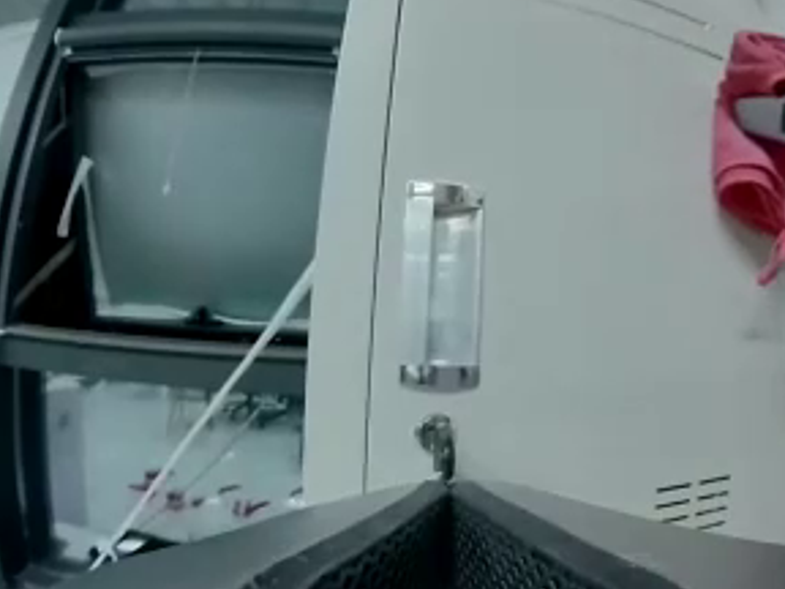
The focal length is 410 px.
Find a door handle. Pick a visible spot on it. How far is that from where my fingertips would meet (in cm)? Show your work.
Where the fingertips would meet: at (464, 469), depth ~ 11.0 cm
Door handle: at (437, 284), depth ~ 20.9 cm
Ahead = object depth - fingertip depth = 20.9 - 11.0 = 9.9 cm
Right of the fingertips ~ -0.7 cm
Down from the fingertips ~ -5.1 cm
Straight-line distance = sqrt(ahead**2 + right**2 + down**2) = sqrt(9.9**2 + (-0.7)**2 + (-5.1)**2) = 11.2 cm
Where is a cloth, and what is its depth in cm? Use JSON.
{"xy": [759, 145], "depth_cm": 23.1}
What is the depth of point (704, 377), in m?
0.234
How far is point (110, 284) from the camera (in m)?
1.052
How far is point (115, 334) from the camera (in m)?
0.787
